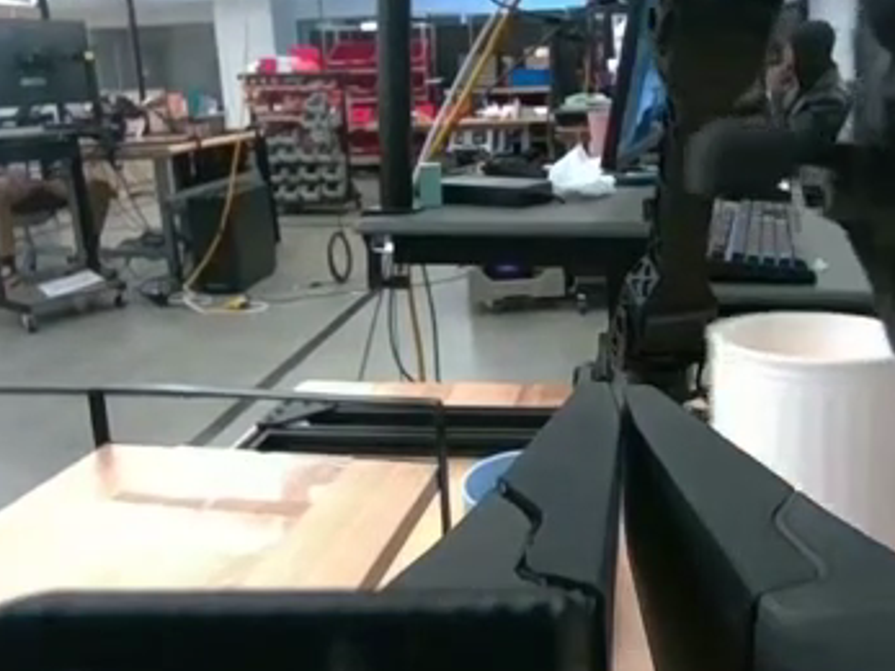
(1) Along the approach axis only, how far from the fingertips to the cup near (x=824, y=398)? Round it. Spell it out.
Solution: Twenty centimetres.
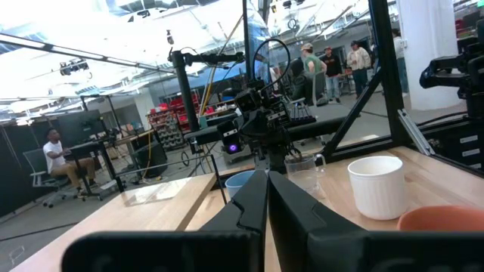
(2) Along the approach axis only, how far from the fingertips to the cup near (x=389, y=201)? Round it. Spell it out.
Solution: Twenty-one centimetres.
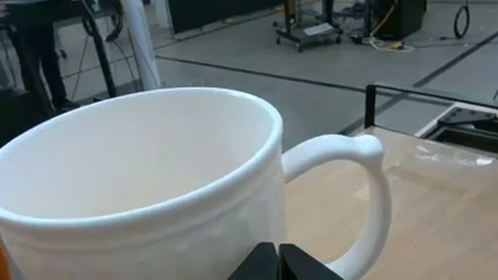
(3) Along the approach axis only, how far from the fingertips to the plain white mug? Round it. Spell it out.
Solution: Five centimetres.
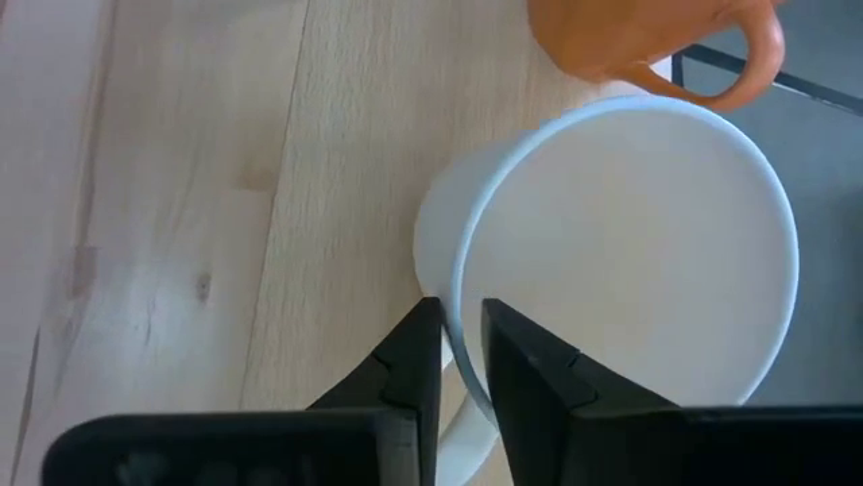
(4) Along the approach axis only, how far from the fingertips to the plain white mug near (x=610, y=222)? Round it. Spell it out.
Solution: Four centimetres.
